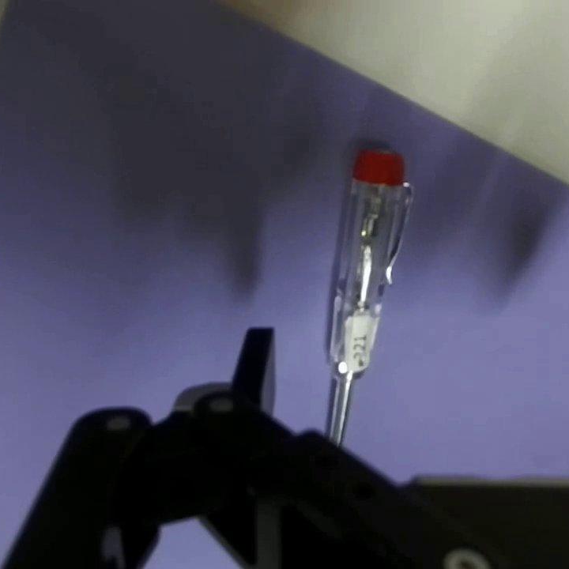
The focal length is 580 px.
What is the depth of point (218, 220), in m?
0.184
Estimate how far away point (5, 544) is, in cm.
21.1
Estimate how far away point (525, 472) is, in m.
0.232
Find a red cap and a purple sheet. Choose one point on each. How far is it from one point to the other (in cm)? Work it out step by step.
Red cap: at (379, 168), depth ≈ 16.8 cm
Purple sheet: at (133, 239), depth ≈ 18.2 cm
Difference across the image ≈ 7.8 cm
Depth difference = 18.2 − 16.8 = 1.4 cm
Straight-line distance = √(difference across the image² + depth difference²) = √(7.8² + 1.4²) = 7.9 cm
